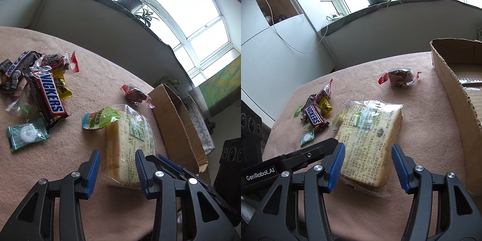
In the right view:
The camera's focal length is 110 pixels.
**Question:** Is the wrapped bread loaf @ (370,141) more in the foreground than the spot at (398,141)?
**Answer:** Yes

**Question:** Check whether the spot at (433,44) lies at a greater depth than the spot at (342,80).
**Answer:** No

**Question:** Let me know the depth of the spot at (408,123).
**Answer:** 6.1 inches

